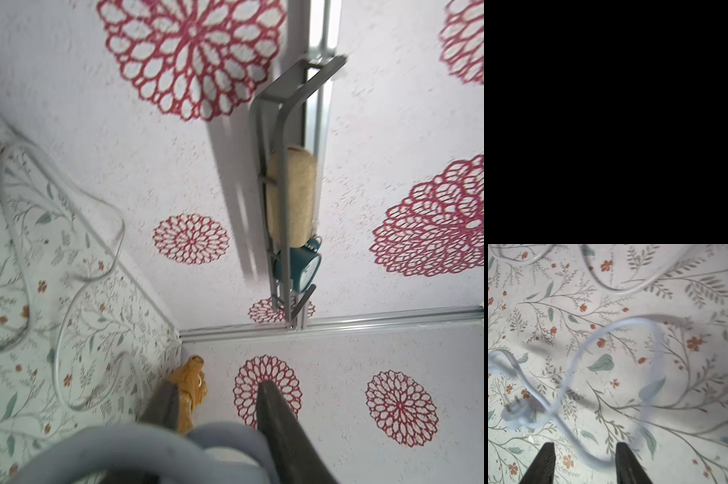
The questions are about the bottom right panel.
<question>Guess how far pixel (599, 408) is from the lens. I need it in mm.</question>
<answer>190 mm</answer>
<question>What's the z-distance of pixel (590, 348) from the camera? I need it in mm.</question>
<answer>206 mm</answer>
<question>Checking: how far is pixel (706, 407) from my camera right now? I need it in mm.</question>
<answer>163 mm</answer>
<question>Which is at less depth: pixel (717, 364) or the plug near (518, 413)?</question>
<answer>pixel (717, 364)</answer>
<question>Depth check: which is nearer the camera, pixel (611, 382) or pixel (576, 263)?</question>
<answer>pixel (611, 382)</answer>
